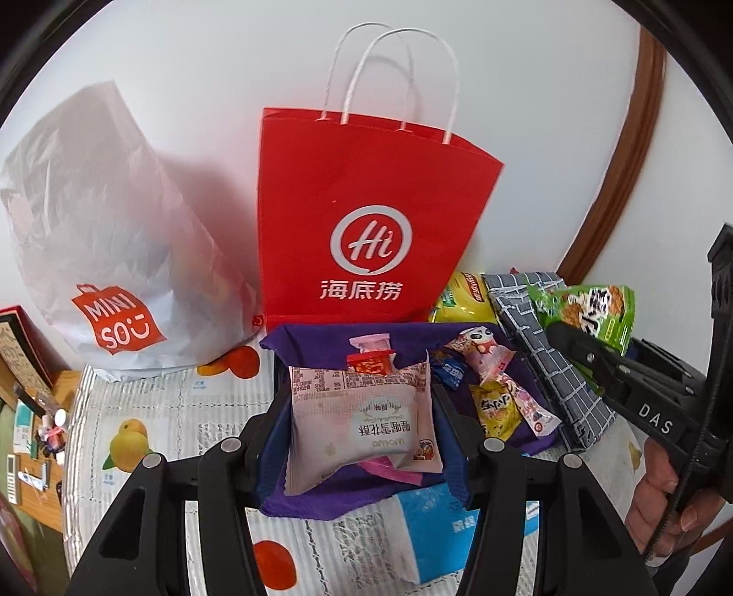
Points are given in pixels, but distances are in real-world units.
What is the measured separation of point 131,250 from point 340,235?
192 millimetres

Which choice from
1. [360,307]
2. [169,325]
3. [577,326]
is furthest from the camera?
[360,307]

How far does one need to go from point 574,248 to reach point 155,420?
0.86 meters

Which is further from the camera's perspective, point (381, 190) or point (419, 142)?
point (381, 190)

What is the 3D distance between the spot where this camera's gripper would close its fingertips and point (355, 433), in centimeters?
3.8

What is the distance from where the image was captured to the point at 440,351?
382 millimetres

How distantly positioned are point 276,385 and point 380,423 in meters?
0.22

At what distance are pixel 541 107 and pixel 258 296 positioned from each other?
1.766 ft

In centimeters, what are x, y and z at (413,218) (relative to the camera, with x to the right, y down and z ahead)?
(5.3, -10.0, 26.8)

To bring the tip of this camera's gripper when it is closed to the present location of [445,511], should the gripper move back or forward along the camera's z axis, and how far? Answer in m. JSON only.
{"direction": "forward", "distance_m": 0.056}

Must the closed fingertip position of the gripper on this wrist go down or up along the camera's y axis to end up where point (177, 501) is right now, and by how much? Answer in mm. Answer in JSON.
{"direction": "down", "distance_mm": 18}

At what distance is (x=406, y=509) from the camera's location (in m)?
0.19

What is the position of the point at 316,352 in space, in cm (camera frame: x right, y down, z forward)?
(-5.6, 4.3, 34.9)

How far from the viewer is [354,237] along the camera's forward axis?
27.2 centimetres

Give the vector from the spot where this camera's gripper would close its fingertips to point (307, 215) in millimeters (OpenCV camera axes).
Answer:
(-49, -129, 112)

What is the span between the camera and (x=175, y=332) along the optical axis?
237 mm

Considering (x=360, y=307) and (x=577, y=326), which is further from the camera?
(x=360, y=307)

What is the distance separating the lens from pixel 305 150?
19.4 centimetres

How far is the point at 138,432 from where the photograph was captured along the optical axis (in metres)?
0.22

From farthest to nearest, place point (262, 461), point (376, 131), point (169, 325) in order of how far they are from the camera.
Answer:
point (169, 325) > point (376, 131) > point (262, 461)

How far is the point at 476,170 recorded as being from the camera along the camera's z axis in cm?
23.0

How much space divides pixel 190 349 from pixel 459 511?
309mm

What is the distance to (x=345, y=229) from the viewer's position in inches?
10.37

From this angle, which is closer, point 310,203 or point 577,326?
point 577,326

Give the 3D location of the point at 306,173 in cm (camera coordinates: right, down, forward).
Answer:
(-4.6, -12.1, 21.0)

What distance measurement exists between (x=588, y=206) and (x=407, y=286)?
1.773 feet

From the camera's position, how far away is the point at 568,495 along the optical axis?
1.75 inches
